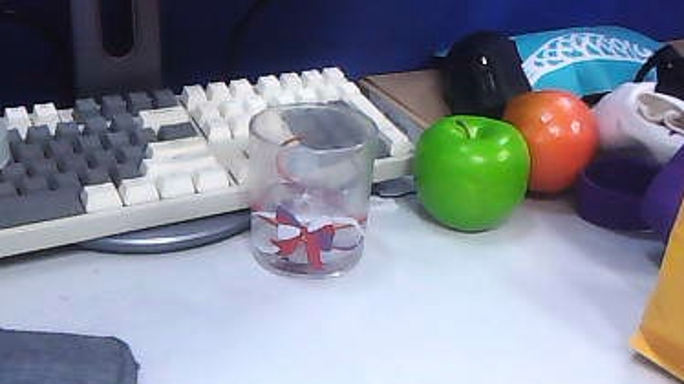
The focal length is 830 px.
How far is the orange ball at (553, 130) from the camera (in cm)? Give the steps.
Physical size: about 7.1 cm
Edges: (538, 91), (573, 182)
Size in the image = sqrt((573 - 538)^2 + (182 - 91)^2) = 97 px
Depth = focal length * physical size / size in the image = 830 * 7.1 / 97 = 60.8 cm
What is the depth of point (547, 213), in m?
0.610
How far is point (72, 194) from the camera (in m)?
0.517
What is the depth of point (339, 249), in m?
0.513
